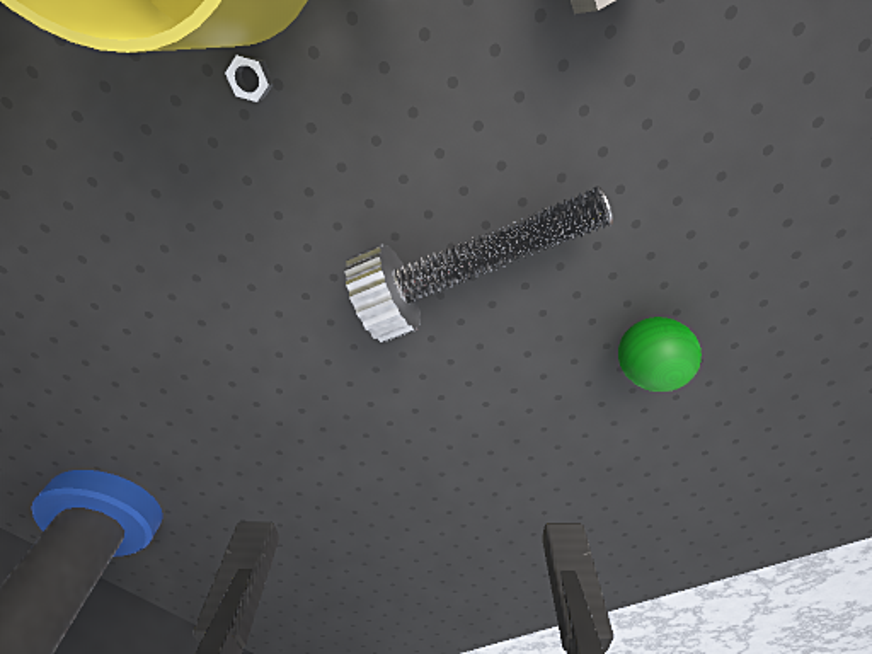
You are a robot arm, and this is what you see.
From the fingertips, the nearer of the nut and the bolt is the bolt.
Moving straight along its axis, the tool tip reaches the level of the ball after 12.7 cm.
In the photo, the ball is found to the right of the gripper.
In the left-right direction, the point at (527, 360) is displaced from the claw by 6.2 cm right.
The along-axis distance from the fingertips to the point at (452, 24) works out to 16.7 cm.
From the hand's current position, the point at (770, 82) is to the right.
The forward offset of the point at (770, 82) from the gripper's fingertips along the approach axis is 16.8 cm.
